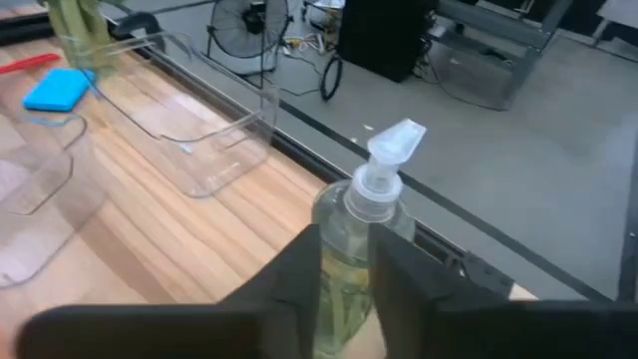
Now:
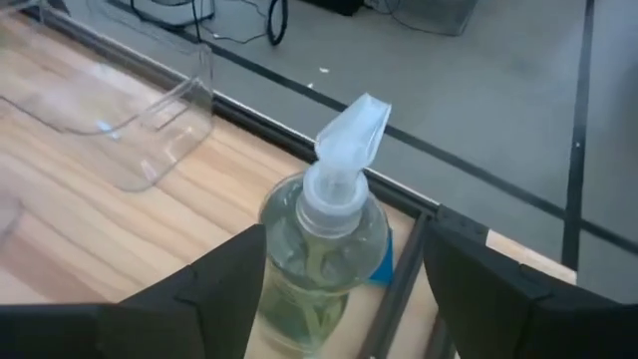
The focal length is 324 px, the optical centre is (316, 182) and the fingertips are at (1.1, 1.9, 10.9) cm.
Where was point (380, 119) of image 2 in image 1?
[416, 135]
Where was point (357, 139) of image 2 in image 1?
[399, 146]
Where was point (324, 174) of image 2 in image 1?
[370, 170]
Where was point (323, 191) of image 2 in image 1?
[368, 183]
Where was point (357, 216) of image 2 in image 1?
[392, 207]
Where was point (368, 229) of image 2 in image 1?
[399, 222]
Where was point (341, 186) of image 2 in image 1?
[382, 180]
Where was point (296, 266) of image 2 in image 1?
[344, 243]
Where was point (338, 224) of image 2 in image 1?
[377, 211]
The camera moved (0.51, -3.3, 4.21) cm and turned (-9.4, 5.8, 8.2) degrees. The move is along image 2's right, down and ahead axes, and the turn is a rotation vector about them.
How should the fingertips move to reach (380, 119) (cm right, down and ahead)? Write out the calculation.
Match in image 1: (416, 135)
Lens distortion: small
Corrected for the turn = (416, 135) rotated by (9.4, -5.8, -8.2) degrees = (373, 69)
Shift in y = 69 − 119 = -50 px
Pixels from centre = 69 − 182 = -113 px
Depth = (focal length × move down − pixels from centre × move ahead) ÷ shift = (324 × (-3.3) − (-113) × 4.21) ÷ (-50) = (-1069.2 − (-475.73)) ÷ (-50) = -593.47 ÷ (-50) = 11.9 cm
Right of the camera = (x − centre x) × depth ÷ focal length = (380 − 316) × 11.9 ÷ 324 = 2.4 cm
Down from the camera = (y − centre y) × depth ÷ focal length = (119 − 182) × 11.9 ÷ 324 = -2.3 cm
From the fingertips = (right, down, depth) − fingertips = (2.4, -2.3, 11.9) − (1.1, 1.9, 10.9) = (1.3, -4.2, 1.0) cm
Between the fingers? no
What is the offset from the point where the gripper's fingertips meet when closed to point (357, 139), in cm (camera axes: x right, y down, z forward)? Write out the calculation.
Match in image 1: (399, 146)
Lens distortion: small
Corrected for the turn = (399, 146) rotated by (9.4, -5.8, -8.2) degrees = (357, 83)
Shift in y = 83 − 139 = -56 px
Pixels from centre = 83 − 182 = -99 px
Depth = (focal length × move down − pixels from centre × move ahead) ÷ shift = (324 × (-3.3) − (-99) × 4.21) ÷ (-56) = (-1069.2 − (-416.79)) ÷ (-56) = -652.41 ÷ (-56) = 11.7 cm
Right of the camera = (x − centre x) × depth ÷ focal length = (357 − 316) × 11.7 ÷ 324 = 1.5 cm
Down from the camera = (y − centre y) × depth ÷ focal length = (139 − 182) × 11.7 ÷ 324 = -1.6 cm
From the fingertips = (right, down, depth) − fingertips = (1.5, -1.6, 11.7) − (1.1, 1.9, 10.9) = (0.4, -3.5, 0.8) cm
Between the fingers? no
